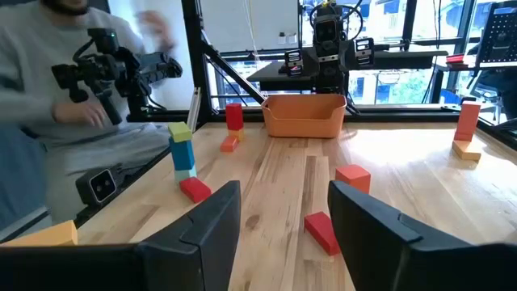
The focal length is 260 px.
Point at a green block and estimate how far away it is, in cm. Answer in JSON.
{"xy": [180, 132], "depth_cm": 42.0}
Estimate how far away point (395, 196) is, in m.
0.404
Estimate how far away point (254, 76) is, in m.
1.207
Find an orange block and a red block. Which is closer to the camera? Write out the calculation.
Orange block: pixel (350, 174), depth ≈ 31.0 cm
Red block: pixel (317, 221), depth ≈ 34.2 cm
Comparison: 31.0 < 34.2
Answer: orange block
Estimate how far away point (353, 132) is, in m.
0.662
